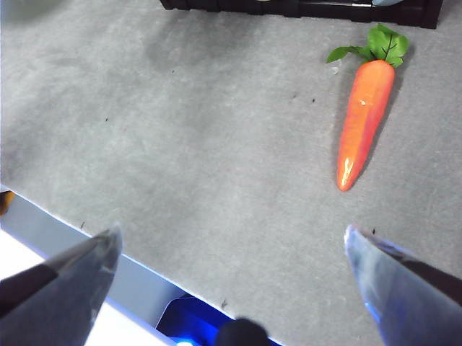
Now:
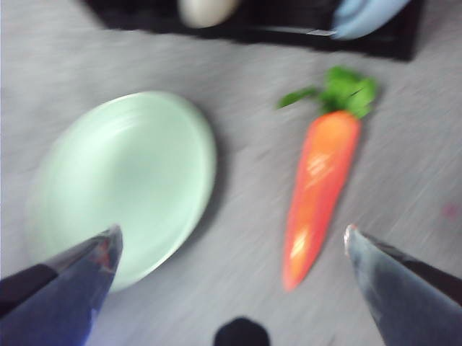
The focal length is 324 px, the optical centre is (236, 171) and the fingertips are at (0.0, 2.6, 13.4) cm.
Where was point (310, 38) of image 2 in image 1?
[350, 10]
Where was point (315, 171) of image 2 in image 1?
[361, 103]
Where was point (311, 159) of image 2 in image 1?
[357, 95]
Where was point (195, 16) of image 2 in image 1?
out of view
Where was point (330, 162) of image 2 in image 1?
[373, 97]
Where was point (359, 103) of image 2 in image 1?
[394, 55]
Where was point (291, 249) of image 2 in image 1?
[342, 163]
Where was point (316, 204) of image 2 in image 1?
[362, 129]
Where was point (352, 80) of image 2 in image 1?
[390, 36]
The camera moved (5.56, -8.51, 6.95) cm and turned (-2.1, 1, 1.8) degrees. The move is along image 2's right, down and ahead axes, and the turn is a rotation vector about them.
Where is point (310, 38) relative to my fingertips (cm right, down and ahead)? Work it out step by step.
Same point in image 1: (350, 10)
Lens distortion: small
Without the rotation = (350, 10) rotated by (2.1, -1, -1.8) degrees = (340, -8)
Shift in y = -8 − 38 = -46 px
Pixels from centre = -8 − 171 = -179 px
Depth = (focal length × move down − pixels from centre × move ahead) ÷ shift = (324 × (-8.51) − (-179) × 6.95) ÷ (-46) = (-2757.24 − (-1244.05)) ÷ (-46) = -1513.19 ÷ (-46) = 32.9 cm
Right of the camera = (x − centre x) × depth ÷ focal length = (310 − 236) × 32.9 ÷ 324 = 7.5 cm
Down from the camera = (y − centre y) × depth ÷ focal length = (38 − 171) × 32.9 ÷ 324 = -13.5 cm
From the fingertips = (right, down, depth) − fingertips = (7.5, -13.5, 32.9) − (0.0, 2.6, 13.4) = (7.5, -16.1, 19.5) cm
Between the fingers? no
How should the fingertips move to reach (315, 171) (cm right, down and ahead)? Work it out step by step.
Same point in image 1: (361, 103)
Lens distortion: small
Without the rotation = (361, 103) rotated by (2.1, -1, -1.8) degrees = (353, 87)
Shift in y = 87 − 171 = -84 px
Pixels from centre = 87 − 171 = -84 px
Depth = (focal length × move down − pixels from centre × move ahead) ÷ shift = (324 × (-8.51) − (-84) × 6.95) ÷ (-84) = (-2757.24 − (-583.8)) ÷ (-84) = -2173.44 ÷ (-84) = 25.9 cm
Right of the camera = (x − centre x) × depth ÷ focal length = (315 − 236) × 25.9 ÷ 324 = 6.3 cm
Down from the camera = (y − centre y) × depth ÷ focal length = (171 − 171) × 25.9 ÷ 324 = 0.0 cm
From the fingertips = (right, down, depth) − fingertips = (6.3, 0.0, 25.9) − (0.0, 2.6, 13.4) = (6.3, -2.6, 12.5) cm
Between the fingers? no
